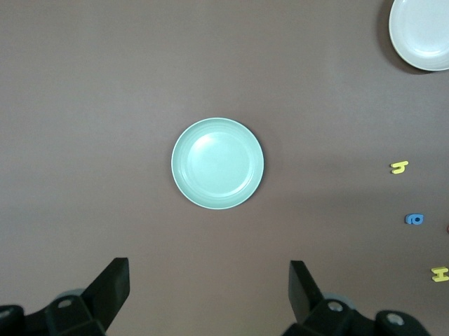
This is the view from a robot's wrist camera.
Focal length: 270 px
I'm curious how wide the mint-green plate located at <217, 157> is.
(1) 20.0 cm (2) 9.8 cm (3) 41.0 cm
1
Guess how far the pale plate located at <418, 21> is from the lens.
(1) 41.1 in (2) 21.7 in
2
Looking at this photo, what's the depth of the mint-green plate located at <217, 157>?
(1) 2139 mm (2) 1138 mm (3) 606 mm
3
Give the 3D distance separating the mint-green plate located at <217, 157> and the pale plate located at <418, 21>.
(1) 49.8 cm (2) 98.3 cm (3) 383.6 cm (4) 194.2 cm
1
